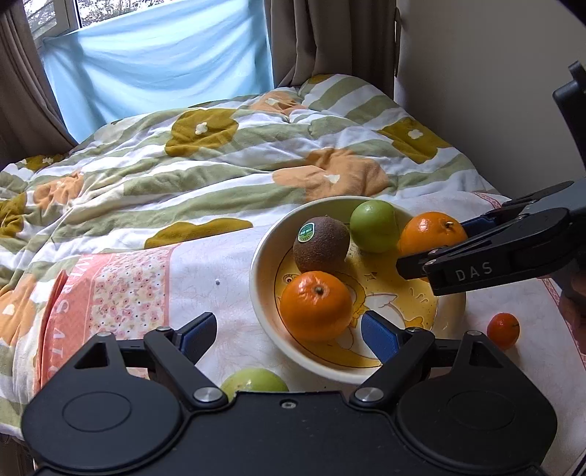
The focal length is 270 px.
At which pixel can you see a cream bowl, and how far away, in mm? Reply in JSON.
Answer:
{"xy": [264, 256], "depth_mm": 252}

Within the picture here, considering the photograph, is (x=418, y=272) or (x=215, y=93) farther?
(x=215, y=93)

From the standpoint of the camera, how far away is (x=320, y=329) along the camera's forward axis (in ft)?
0.646

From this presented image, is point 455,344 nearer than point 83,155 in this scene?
Yes

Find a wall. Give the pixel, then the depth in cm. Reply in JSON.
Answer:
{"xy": [476, 92], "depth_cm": 67.3}

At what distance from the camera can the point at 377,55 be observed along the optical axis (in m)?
1.011

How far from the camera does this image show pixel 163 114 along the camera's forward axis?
85.3 centimetres

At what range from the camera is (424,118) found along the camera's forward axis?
102.0 centimetres

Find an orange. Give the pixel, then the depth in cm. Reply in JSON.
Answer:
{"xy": [316, 306], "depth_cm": 19.6}

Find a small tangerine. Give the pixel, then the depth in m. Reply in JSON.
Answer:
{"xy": [503, 330], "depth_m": 0.188}

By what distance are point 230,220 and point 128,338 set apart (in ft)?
1.234

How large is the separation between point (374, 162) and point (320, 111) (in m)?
0.424

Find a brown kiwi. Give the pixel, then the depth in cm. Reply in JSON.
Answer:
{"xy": [321, 244], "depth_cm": 23.8}

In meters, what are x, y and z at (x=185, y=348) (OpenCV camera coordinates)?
(-0.044, 0.040, 0.106)

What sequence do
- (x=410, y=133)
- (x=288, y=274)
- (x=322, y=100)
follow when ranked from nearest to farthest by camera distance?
(x=288, y=274) < (x=410, y=133) < (x=322, y=100)

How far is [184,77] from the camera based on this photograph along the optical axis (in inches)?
42.14

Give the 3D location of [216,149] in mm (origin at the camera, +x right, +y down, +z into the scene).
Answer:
(-210, -303, 730)

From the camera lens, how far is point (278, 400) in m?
0.061

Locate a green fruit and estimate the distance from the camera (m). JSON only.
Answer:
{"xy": [374, 226], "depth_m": 0.248}

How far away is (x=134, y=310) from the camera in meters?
0.253

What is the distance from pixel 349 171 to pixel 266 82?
0.920m

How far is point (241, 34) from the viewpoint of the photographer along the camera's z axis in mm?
985

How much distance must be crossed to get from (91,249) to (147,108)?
3.060 feet
